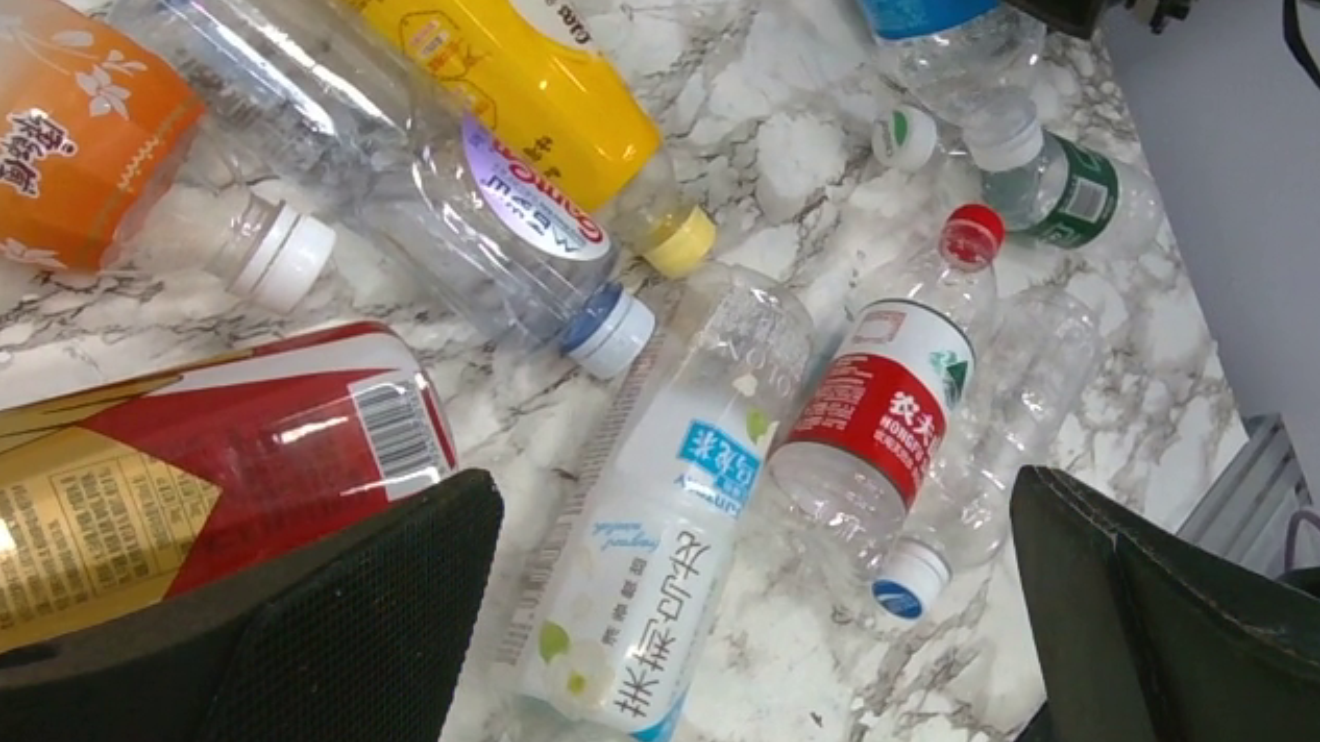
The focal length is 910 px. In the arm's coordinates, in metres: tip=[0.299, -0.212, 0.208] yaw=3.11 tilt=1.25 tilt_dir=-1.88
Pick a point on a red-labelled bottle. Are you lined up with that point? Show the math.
Red-labelled bottle: at (103, 497)
Where the gripper would land if lowered vertically: (379, 557)
Gap right in the image ≈ -0.079 m
Gap up in the image ≈ 0.007 m
Image right, in the arm's axes = (cos(yaw), sin(yaw)) = (cos(3.11), sin(3.11)) = (-1.000, 0.032)
Image up, in the arm's axes = (-sin(yaw), cos(yaw)) = (-0.032, -1.000)
Move = gap right × image right + gap up × image up = -0.079 × (-1.000, 0.032) + 0.007 × (-0.032, -1.000) = (0.079, -0.010) m
New position = tip + move = (0.299, -0.212) + (0.079, -0.010) = (0.378, -0.222) m
Length of the move = √(0.079² + (-0.010)²) = 0.080 m
Lined up (within 0.02 m)? 0.080 ≥ 0.02, so no
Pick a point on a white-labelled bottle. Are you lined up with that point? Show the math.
White-labelled bottle: at (624, 572)
Where the gripper would land if lowered vertically: (379, 557)
Gap right in the image ≈ 0.059 m
Gap up in the image ≈ -0.005 m
Image right, in the arm's axes = (cos(yaw), sin(yaw)) = (cos(3.11), sin(3.11)) = (-1.000, 0.032)
Image up, in the arm's axes = (-sin(yaw), cos(yaw)) = (-0.032, -1.000)
Move = gap right × image right + gap up × image up = 0.059 × (-1.000, 0.032) + (-0.005) × (-0.032, -1.000) = (-0.059, 0.007) m
New position = tip + move = (0.299, -0.212) + (-0.059, 0.007) = (0.240, -0.205) m
Length of the move = √((-0.059)² + 0.007²) = 0.059 m
Lined up (within 0.02 m)? 0.059 ≥ 0.02, so no
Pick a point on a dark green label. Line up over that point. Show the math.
Dark green label: at (1072, 226)
Where the gripper would land if lowered vertically: (379, 557)
Gap right in the image ≈ 0.360 m
Gap up in the image ≈ 0.208 m
Image right, in the arm's axes = (cos(yaw), sin(yaw)) = (cos(3.11), sin(3.11)) = (-1.000, 0.032)
Image up, in the arm's axes = (-sin(yaw), cos(yaw)) = (-0.032, -1.000)
Move = gap right × image right + gap up × image up = 0.360 × (-1.000, 0.032) + 0.208 × (-0.032, -1.000) = (-0.367, -0.196) m
New position = tip + move = (0.299, -0.212) + (-0.367, -0.196) = (-0.068, -0.408) m
Length of the move = √((-0.367)² + (-0.196)²) = 0.416 m
Lined up already (within 0.02 m)? 0.416 ≥ 0.02, so no
